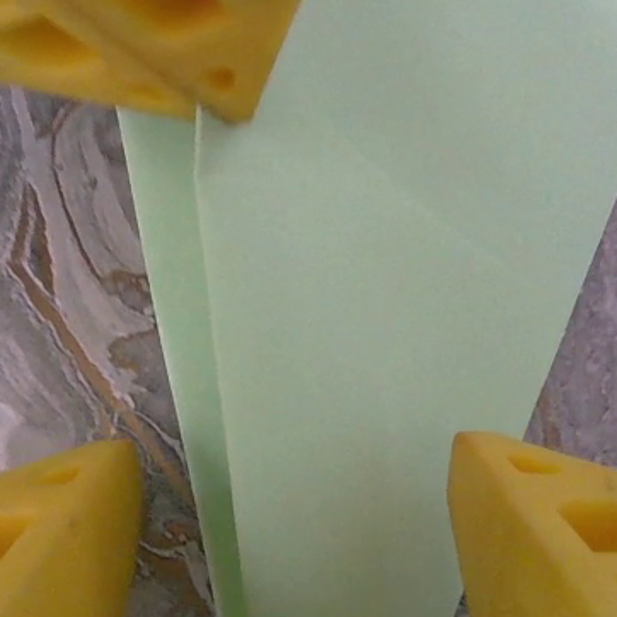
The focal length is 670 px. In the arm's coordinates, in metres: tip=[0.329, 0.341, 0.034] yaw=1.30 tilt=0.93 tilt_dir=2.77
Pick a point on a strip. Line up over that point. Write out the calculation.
Strip: pixel (426, 285)
Going straight down, the gripper lands at: (288, 478)
Error right in the image ≈ 0.025 m
Error up in the image ≈ 0.033 m
Image right, in the arm's axes = (cos(yaw), sin(yaw)) = (cos(1.30), sin(1.30)) = (0.267, 0.964)
Image up, in the arm's axes = (-sin(yaw), cos(yaw)) = (-0.964, 0.267)
Move = error right × image right + error up × image up = 0.025 × (0.267, 0.964) + 0.033 × (-0.964, 0.267) = (-0.025, 0.033) m
New position = tip + move = (0.329, 0.341) + (-0.025, 0.033) = (0.304, 0.374) m
Length of the move = √((-0.025)² + 0.033²) = 0.041 m
Lined up before the move (within 0.02 m)? 0.041 ≥ 0.02, so no
